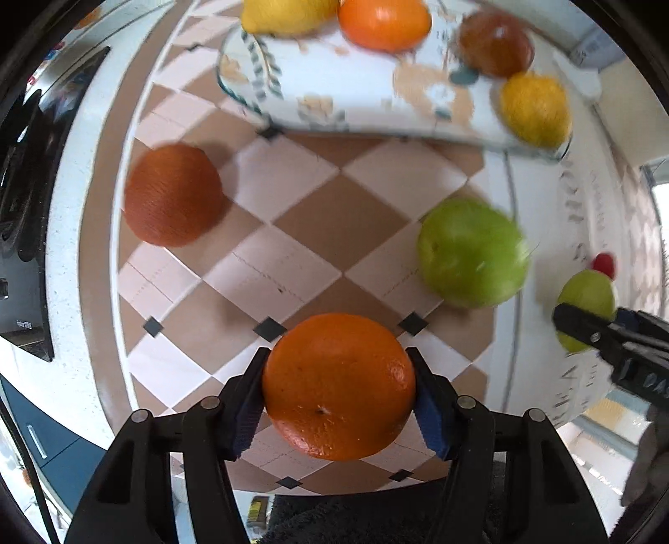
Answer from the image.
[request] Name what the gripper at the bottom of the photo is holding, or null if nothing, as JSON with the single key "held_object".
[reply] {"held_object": "orange fruit"}
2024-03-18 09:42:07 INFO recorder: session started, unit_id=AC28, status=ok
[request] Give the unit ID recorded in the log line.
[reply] AC28
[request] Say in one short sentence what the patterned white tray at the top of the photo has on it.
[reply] The tray has two yellow fruits, an orange fruit and a reddish-brown fruit on it.
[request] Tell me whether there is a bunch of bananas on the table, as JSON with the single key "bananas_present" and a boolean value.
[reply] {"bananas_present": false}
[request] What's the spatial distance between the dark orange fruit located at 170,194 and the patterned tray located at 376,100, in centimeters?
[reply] 14 cm.
